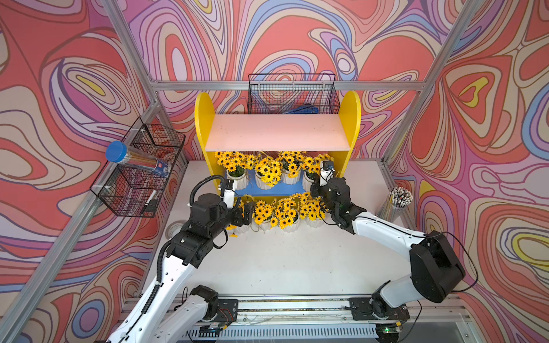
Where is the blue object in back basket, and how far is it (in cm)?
(307, 109), 90.3 cm
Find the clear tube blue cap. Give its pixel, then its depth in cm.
(117, 152), 64.0 cm
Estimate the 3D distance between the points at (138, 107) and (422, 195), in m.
1.29
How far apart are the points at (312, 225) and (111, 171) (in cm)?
77.2
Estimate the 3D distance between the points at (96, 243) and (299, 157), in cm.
74.8
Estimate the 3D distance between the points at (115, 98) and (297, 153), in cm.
67.7
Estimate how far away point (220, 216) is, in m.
0.56
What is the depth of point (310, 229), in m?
0.95
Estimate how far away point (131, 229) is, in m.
0.81
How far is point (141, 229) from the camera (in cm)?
86.6
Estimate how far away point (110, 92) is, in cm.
70.6
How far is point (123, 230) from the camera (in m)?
0.77
